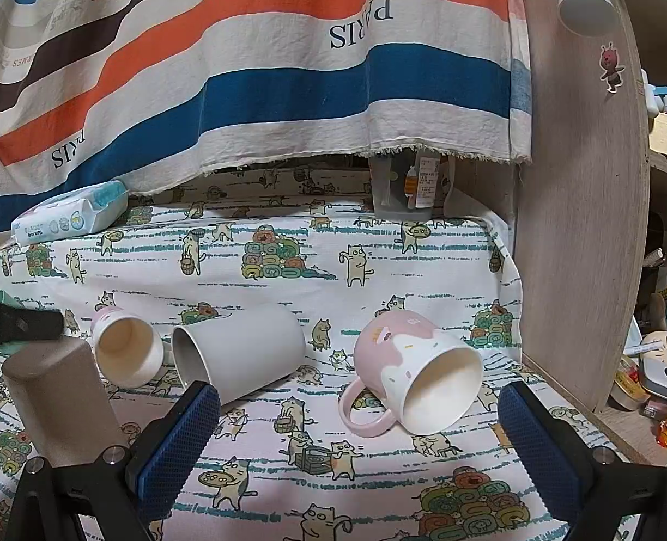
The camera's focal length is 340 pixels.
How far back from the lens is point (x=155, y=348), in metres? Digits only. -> 0.321
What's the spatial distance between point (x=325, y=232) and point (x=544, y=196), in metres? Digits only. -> 0.258
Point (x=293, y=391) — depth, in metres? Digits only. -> 0.307
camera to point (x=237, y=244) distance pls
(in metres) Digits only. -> 0.380
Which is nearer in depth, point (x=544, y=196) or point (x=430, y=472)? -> point (x=430, y=472)
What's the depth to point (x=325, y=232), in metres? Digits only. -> 0.383
